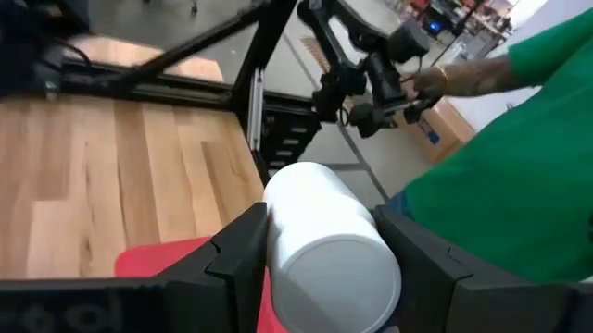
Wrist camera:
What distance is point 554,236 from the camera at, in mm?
522 millimeters
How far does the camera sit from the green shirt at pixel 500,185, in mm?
586 millimeters
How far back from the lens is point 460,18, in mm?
3309 millimeters
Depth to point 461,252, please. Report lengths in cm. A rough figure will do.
7 centimeters
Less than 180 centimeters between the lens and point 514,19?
No
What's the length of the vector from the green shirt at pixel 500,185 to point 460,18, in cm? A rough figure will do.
351 centimeters
